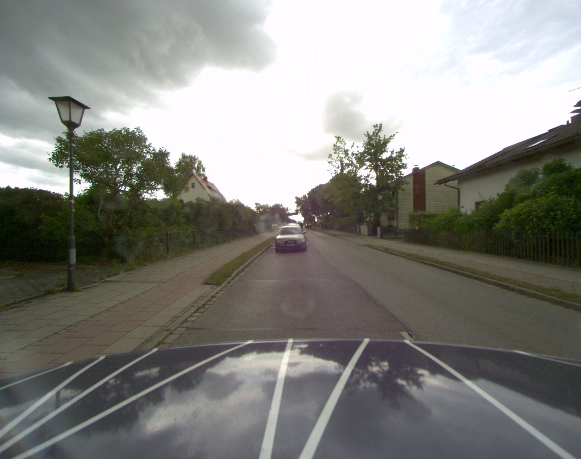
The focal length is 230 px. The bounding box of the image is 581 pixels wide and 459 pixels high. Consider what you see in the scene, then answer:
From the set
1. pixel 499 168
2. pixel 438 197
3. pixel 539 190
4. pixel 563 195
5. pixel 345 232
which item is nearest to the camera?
pixel 563 195

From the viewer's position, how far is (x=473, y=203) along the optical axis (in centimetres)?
1565

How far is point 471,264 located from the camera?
316 inches

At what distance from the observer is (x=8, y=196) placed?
26.4 ft

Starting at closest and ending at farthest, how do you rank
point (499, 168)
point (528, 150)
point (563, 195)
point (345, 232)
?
1. point (563, 195)
2. point (528, 150)
3. point (499, 168)
4. point (345, 232)

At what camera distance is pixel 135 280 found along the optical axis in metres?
6.39

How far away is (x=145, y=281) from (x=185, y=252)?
4.51 meters

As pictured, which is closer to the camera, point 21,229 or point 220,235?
point 21,229

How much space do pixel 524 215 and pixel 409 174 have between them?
21.0 metres

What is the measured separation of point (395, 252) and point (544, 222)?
5230 mm

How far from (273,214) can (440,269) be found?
3265 cm

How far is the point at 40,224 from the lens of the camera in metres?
8.03

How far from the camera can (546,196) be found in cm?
795

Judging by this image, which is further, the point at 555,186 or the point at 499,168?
the point at 499,168

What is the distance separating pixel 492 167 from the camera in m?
12.8

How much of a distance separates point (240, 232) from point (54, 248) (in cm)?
1447

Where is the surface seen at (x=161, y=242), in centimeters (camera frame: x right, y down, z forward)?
(-566, 59, 990)

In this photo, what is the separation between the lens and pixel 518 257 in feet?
26.1

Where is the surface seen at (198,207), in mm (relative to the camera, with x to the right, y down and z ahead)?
(-5977, -1397, 14561)

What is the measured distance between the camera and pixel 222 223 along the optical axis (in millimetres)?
17315

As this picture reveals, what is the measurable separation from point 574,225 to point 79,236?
1561 cm

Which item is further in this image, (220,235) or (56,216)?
(220,235)

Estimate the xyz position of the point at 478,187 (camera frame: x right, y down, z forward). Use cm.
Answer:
(1276, -286, 1519)
